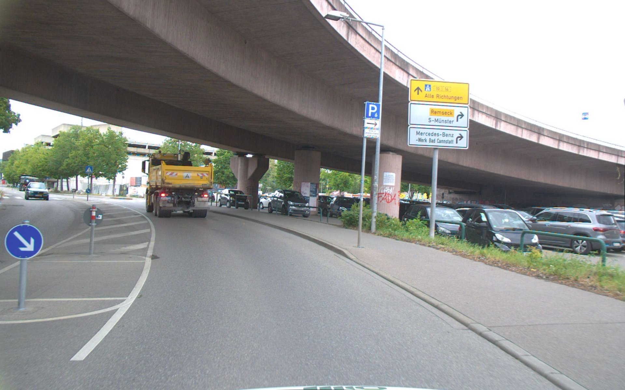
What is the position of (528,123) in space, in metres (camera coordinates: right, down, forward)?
(15.62, -4.79, 38.97)

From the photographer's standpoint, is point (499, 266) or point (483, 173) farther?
point (483, 173)

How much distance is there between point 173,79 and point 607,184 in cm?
4699

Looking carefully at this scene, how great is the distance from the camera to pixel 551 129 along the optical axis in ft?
134

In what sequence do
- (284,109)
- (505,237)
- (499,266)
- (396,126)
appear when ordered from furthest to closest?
1. (396,126)
2. (284,109)
3. (505,237)
4. (499,266)

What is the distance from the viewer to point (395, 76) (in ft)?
87.1

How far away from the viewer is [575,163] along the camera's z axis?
49.9 meters

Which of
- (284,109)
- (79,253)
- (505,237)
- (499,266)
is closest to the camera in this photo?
(499,266)

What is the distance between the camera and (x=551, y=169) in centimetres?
4837

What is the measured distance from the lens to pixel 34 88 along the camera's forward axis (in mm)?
29755

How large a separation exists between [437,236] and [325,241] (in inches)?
138

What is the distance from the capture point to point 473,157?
41.7 m

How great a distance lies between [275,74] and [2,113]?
3825 cm

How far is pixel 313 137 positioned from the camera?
35.6m

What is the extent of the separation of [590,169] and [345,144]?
28944mm

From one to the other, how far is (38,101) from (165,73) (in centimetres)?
1423

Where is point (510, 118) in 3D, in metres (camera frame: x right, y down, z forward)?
(13.68, -4.95, 37.29)

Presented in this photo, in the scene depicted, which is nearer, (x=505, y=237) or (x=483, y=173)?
(x=505, y=237)

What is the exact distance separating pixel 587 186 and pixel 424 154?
23169 mm

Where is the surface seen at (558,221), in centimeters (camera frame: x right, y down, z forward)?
(965, 113, 2111)

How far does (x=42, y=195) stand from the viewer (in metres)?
43.9

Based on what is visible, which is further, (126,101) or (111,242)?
(126,101)

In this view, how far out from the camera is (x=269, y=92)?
79.6 feet
